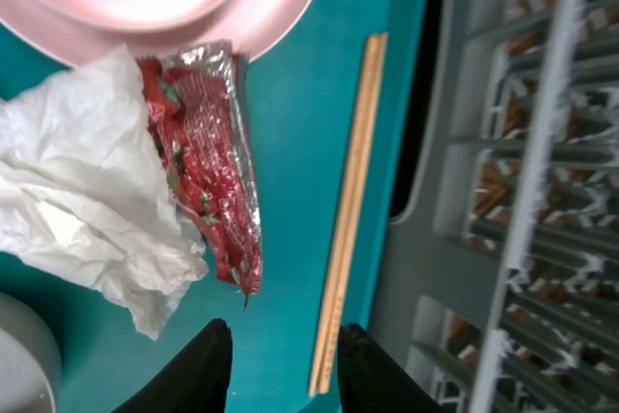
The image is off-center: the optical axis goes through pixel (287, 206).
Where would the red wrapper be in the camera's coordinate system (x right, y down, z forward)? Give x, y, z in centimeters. [-4.1, -5.7, 16.8]
